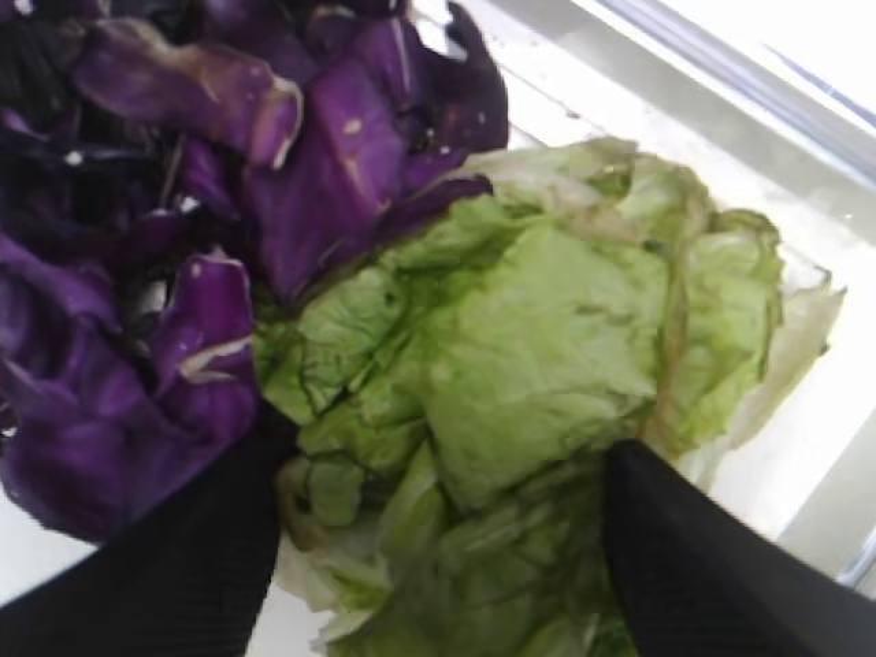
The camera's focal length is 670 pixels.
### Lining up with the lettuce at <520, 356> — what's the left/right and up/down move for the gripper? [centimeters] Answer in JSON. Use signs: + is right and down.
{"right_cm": 1.2, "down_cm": -2.9}

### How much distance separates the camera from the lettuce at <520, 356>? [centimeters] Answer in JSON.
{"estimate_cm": 10.4}

